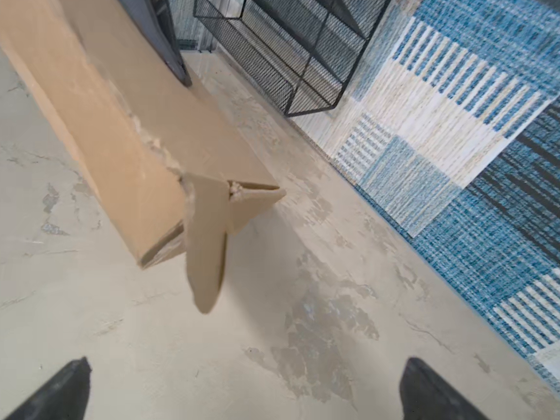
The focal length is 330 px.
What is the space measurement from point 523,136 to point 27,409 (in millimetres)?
561

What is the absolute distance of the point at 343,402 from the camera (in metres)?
0.343

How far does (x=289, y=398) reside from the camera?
32.1 cm

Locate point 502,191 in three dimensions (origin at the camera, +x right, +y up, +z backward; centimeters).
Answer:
(30.7, 2.6, -49.7)

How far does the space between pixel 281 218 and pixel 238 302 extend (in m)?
0.150

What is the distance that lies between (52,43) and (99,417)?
0.252 meters

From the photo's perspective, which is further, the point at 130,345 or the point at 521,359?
the point at 521,359

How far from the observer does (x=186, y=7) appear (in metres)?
0.718

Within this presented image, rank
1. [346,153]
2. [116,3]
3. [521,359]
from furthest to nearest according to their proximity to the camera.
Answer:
[346,153] > [521,359] > [116,3]

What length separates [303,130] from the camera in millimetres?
689

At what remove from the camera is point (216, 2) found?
0.739 m

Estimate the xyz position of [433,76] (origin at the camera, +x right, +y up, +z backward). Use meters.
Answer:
(0.229, 0.190, -0.517)

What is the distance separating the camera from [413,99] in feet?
1.780

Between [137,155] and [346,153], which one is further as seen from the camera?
[346,153]

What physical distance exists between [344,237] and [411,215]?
15.4cm

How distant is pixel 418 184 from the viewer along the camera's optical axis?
1.867 feet

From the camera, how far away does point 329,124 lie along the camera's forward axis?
0.648 m
